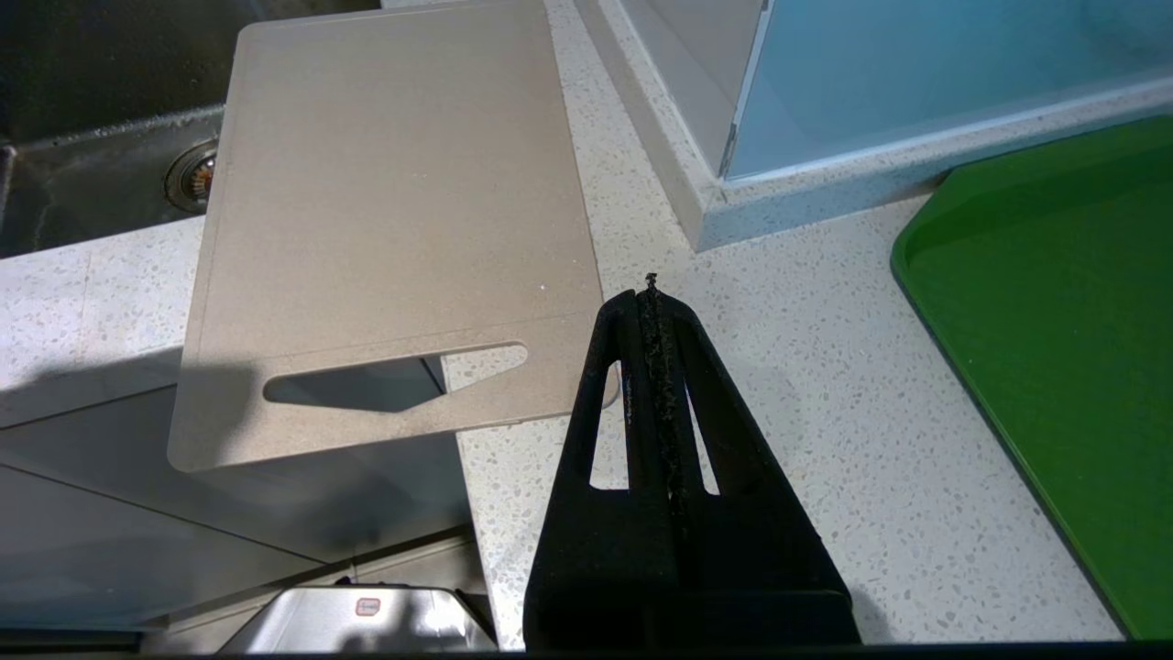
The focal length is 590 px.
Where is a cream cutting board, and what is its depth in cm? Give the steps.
Pixel: (384, 203)
Edges: (201, 251), (583, 197)
Apparent span = sqrt((583 - 201)**2 + (251 - 197)**2) = 386 px
True span ~ 24.7 cm
Distance = focal length * true span / apparent span = 590 * 24.7 / 386 = 37.8 cm
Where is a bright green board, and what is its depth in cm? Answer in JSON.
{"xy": [1055, 322], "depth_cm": 34.3}
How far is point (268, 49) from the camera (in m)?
0.462
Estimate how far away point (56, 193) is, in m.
0.688
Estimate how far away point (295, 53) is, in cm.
45.8
